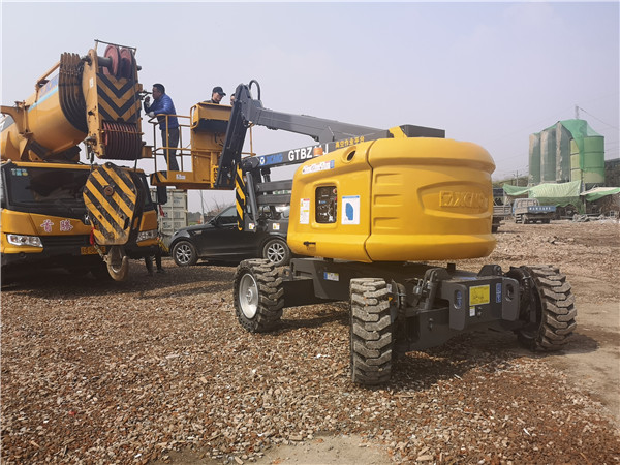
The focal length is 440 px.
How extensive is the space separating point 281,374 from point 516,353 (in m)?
2.33

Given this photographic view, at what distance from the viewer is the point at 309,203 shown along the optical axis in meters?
4.77

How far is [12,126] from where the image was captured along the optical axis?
29.5 feet

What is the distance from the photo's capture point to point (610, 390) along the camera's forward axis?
352 cm

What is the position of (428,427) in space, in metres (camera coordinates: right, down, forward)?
(0.79, 1.30, 2.94)

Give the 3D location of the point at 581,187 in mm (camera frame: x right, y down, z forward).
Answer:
(23620, -3914, 38438)

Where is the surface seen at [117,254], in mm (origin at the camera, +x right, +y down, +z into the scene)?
(-3036, 350, 6953)

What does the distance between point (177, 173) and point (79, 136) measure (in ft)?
6.09

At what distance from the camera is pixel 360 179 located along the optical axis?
4.00m

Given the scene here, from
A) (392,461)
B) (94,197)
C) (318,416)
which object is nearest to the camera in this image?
(392,461)

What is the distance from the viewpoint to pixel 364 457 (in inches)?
105

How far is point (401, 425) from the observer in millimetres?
2994

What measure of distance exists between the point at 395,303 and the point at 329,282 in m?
1.42

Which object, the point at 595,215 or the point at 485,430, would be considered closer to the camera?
the point at 485,430

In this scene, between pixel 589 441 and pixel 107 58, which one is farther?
pixel 107 58

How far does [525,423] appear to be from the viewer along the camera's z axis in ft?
9.75

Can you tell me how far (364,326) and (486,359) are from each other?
151 centimetres

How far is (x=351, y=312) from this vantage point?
365 cm

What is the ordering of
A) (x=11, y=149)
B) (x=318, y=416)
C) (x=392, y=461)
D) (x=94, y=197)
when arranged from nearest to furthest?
1. (x=392, y=461)
2. (x=318, y=416)
3. (x=94, y=197)
4. (x=11, y=149)

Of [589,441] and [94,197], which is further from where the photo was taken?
[94,197]

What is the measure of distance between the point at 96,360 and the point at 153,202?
505cm

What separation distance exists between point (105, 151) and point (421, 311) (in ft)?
18.8

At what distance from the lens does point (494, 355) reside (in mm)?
4301
